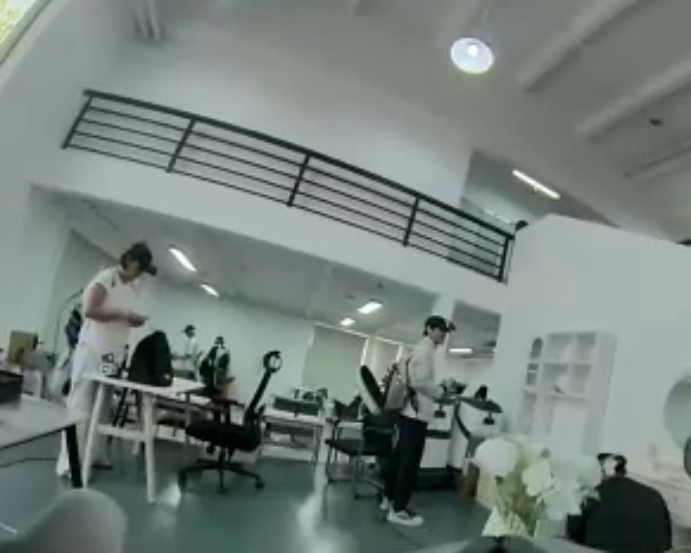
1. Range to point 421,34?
5.18 meters.
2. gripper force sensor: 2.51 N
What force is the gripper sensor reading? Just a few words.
2.51 N
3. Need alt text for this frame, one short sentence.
People in caps stand at desks in a bright, high-ceilinged room with a railed balcony above.
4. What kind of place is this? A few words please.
Open office or workshop space
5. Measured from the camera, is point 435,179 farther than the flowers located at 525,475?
Yep.
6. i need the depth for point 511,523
0.33 meters.
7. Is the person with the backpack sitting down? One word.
No
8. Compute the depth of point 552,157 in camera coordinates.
5.36 meters.
